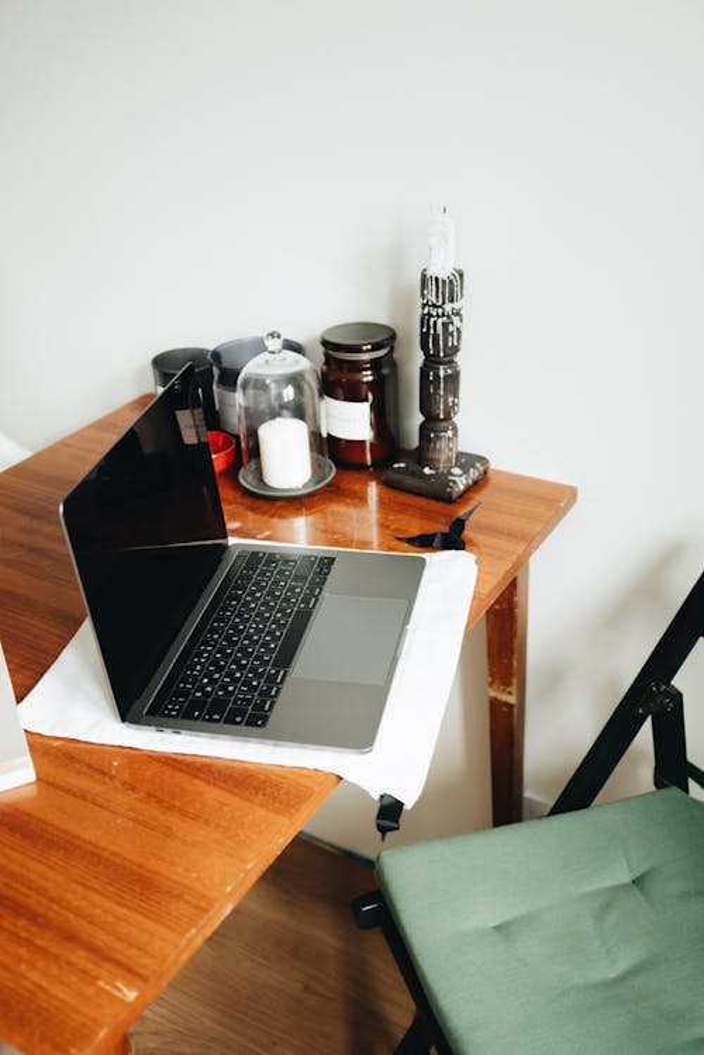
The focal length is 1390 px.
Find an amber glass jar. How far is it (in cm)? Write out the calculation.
Location: (361, 394)
Endpoints: (358, 322), (363, 467)
Size in pixels = sqrt((363 - 358)**2 + (467 - 322)**2) = 145 px
True size ~ 15.7 cm
Depth = focal length * true size / size in pixels = 1390 * 15.7 / 145 = 150.5 cm
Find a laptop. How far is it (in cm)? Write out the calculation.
Location: (227, 599)
Endpoints: (86, 476), (376, 729)
Size in pixels = sqrt((376 - 86)**2 + (729 - 476)**2) = 385 px
True size ~ 35.0 cm
Depth = focal length * true size / size in pixels = 1390 * 35.0 / 385 = 126.4 cm
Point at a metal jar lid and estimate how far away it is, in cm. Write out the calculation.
Location: (358, 339)
Endpoints: (320, 341), (394, 339)
Size in pixels = sqrt((394 - 320)**2 + (341 - 339)**2) = 74 px
True size ~ 7.9 cm
Depth = focal length * true size / size in pixels = 1390 * 7.9 / 74 = 148.4 cm
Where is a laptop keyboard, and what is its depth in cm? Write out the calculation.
Location: (248, 642)
Endpoints: (196, 720), (306, 556)
Size in pixels = sqrt((306 - 196)**2 + (720 - 556)**2) = 197 px
True size ~ 18.2 cm
Depth = focal length * true size / size in pixels = 1390 * 18.2 / 197 = 128.4 cm
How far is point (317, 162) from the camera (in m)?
1.50
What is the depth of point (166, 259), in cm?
167.4
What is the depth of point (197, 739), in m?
1.20
